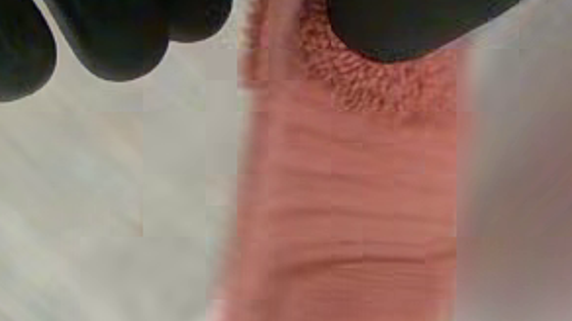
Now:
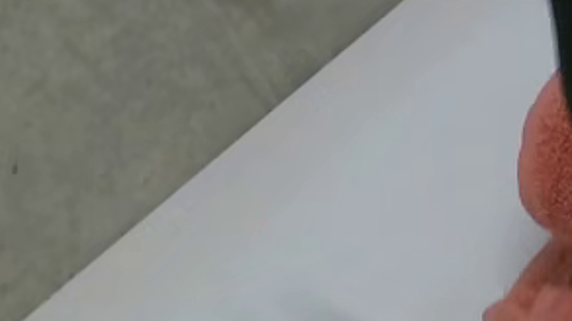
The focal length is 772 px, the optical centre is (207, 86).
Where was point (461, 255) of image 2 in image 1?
out of view
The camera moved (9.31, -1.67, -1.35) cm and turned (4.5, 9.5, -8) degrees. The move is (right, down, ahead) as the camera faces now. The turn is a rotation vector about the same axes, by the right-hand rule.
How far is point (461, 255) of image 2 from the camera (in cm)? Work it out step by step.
Same point in image 1: out of view, so can't triangulate
Depth by eye ≈ 33.3 cm
